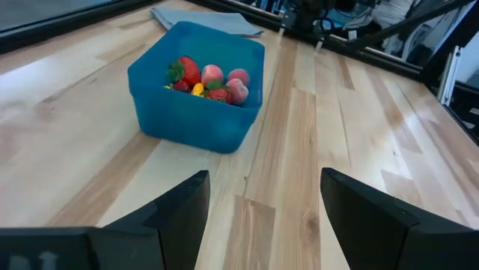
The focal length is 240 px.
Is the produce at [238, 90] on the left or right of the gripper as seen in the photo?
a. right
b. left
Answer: b
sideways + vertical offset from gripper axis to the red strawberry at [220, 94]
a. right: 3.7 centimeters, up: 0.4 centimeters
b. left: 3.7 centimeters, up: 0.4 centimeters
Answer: b
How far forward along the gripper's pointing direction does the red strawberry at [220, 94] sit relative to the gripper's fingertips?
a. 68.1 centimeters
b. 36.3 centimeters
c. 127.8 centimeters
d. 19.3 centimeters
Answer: d
